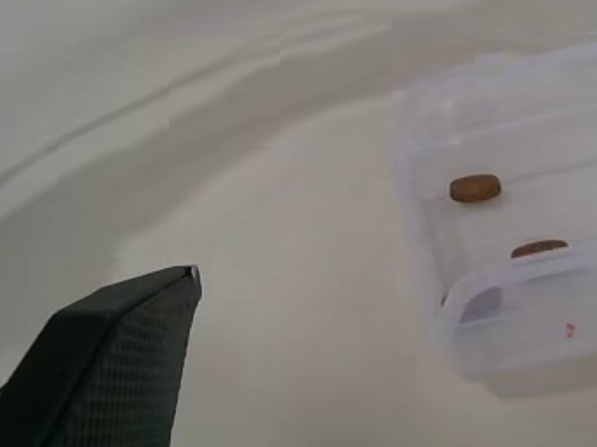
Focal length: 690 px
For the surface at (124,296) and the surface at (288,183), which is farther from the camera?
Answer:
the surface at (288,183)
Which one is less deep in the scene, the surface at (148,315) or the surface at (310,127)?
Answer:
the surface at (148,315)
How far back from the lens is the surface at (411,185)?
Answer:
0.280 m
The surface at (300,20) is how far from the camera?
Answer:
0.440 m
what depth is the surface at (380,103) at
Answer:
0.339 m
